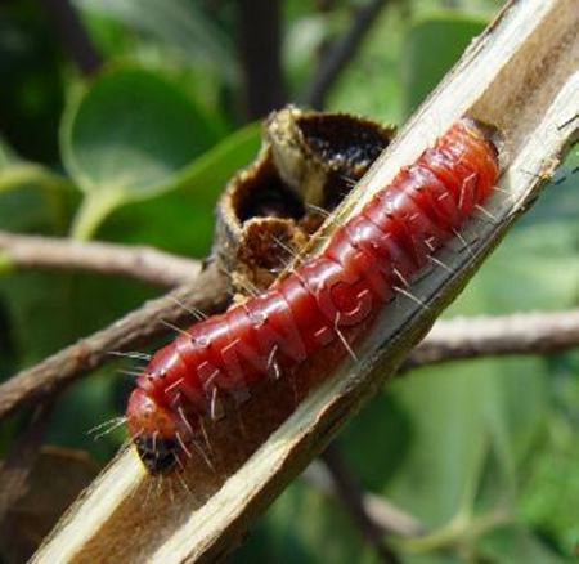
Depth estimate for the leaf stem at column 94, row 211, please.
213 millimeters
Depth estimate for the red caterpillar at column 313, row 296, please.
156 millimeters
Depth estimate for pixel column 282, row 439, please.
150 millimeters
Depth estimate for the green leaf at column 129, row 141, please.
223 millimeters
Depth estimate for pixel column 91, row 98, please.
218 millimeters
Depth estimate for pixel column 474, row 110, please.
157 millimeters
